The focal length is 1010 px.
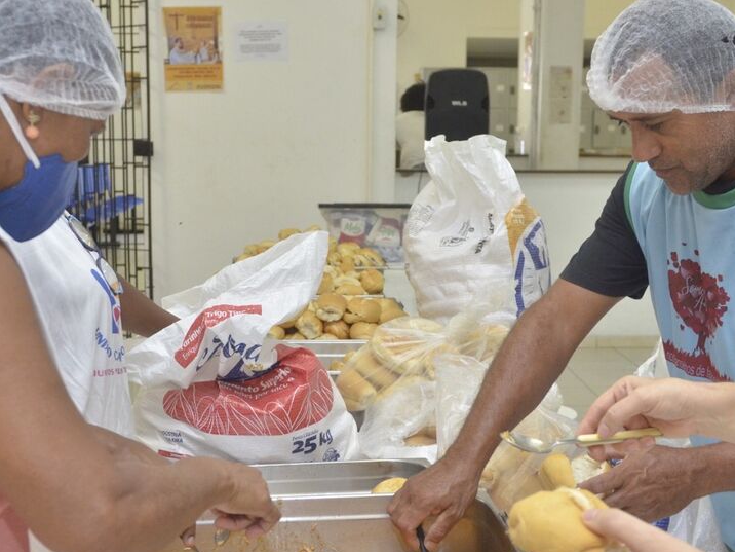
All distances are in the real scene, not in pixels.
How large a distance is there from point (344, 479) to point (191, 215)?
3888 mm

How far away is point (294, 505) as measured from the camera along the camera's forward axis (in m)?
1.67

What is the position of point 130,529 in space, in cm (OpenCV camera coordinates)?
(-23, 25, 98)

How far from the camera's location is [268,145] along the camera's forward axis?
5561 mm

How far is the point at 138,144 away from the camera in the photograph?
214 inches

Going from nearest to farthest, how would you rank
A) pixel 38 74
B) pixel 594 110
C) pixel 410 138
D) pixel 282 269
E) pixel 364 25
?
pixel 38 74 < pixel 282 269 < pixel 364 25 < pixel 410 138 < pixel 594 110

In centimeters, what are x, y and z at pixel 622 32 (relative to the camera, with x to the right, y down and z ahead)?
(40, -38, 162)

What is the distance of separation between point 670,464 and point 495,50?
908cm

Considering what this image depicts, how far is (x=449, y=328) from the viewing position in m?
2.49

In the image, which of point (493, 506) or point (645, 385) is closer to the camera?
point (645, 385)

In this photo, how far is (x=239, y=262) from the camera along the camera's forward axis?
7.41ft

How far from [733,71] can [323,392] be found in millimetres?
981

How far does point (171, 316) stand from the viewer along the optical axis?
230cm

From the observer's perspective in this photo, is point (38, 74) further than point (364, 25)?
No

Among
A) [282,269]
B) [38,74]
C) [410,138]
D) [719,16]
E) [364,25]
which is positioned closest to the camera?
[38,74]

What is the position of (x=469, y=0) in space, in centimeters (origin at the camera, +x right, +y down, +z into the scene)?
(100, -270, 1007)

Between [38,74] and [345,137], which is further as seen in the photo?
[345,137]

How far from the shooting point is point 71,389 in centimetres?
164

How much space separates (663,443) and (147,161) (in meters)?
4.08

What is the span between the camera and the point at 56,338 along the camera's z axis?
1.63 meters

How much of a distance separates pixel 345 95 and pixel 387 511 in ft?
13.4

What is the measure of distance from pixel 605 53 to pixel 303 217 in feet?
13.3

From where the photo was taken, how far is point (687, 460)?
4.80ft
